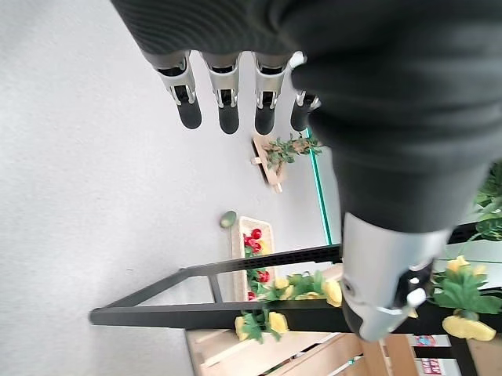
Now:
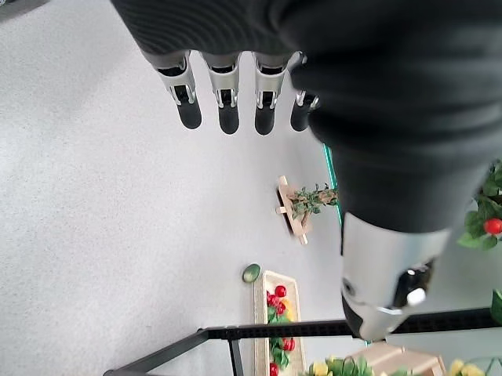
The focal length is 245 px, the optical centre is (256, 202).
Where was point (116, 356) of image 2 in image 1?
[101, 297]
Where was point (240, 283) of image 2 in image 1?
[217, 228]
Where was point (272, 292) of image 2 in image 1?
[248, 235]
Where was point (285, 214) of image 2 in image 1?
[260, 164]
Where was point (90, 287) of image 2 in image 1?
[63, 236]
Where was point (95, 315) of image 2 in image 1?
[73, 262]
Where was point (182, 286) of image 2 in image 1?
[159, 233]
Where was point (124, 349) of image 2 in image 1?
[108, 291]
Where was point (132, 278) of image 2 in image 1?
[107, 227]
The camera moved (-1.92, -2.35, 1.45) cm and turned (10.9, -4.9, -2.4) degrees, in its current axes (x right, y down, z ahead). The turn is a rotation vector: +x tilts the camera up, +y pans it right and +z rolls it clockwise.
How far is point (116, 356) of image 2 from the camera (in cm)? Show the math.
Match in image 1: (101, 297)
Lens distortion: small
Without the rotation = (101, 297) rotated by (-10.9, 4.9, 2.4) degrees = (111, 342)
Disparity in y = 342 - 356 = -14 px
Pixels from centre = 342 - 202 = 140 px
Depth = (focal length · move down - pixels from centre · move ahead) / disparity = (245 · (-2.35) - 140 · 1.45) / (-14) = (-575.75 - 203) / (-14) = -778.75 / (-14) = 55.6 cm
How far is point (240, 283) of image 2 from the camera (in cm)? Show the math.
Match in image 1: (217, 228)
Lens distortion: small
Without the rotation = (217, 228) rotated by (-10.9, 4.9, 2.4) degrees = (235, 275)
Disparity in y = 275 - 283 = -8 px, too small to triangulate
Depth ≈ 86.3 cm
